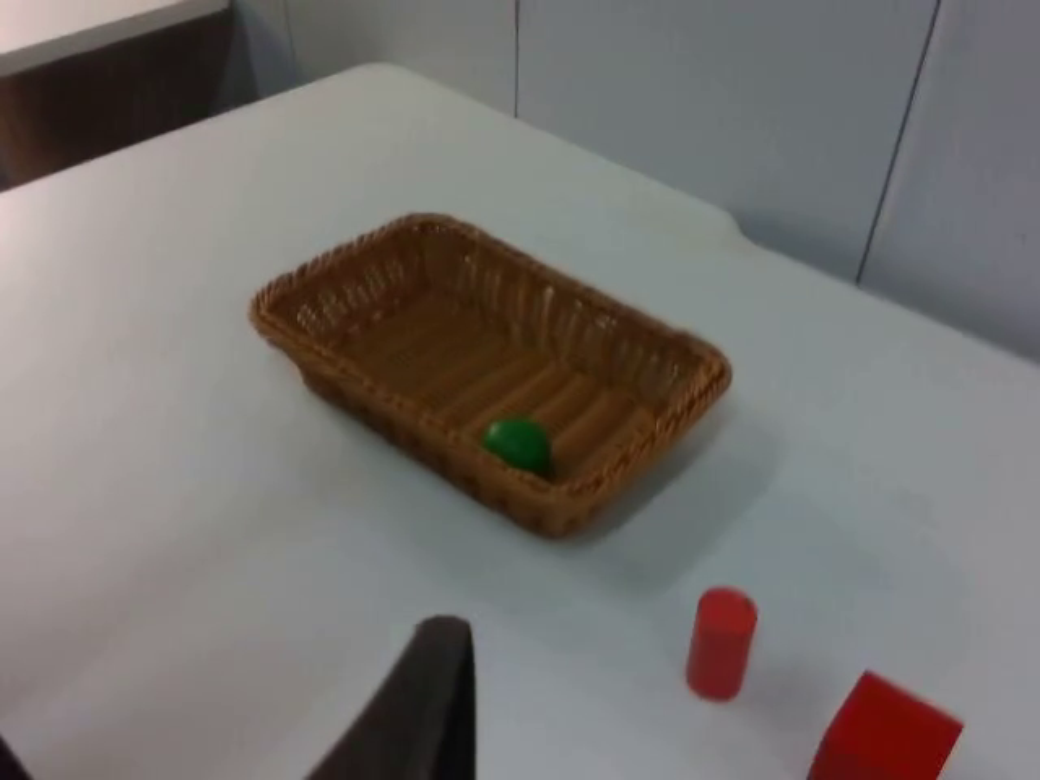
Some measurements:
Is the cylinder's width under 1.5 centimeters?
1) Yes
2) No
2)
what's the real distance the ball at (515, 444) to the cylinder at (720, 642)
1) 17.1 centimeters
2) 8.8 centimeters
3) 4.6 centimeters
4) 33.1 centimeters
1)
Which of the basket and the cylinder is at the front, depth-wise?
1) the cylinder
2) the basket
1)
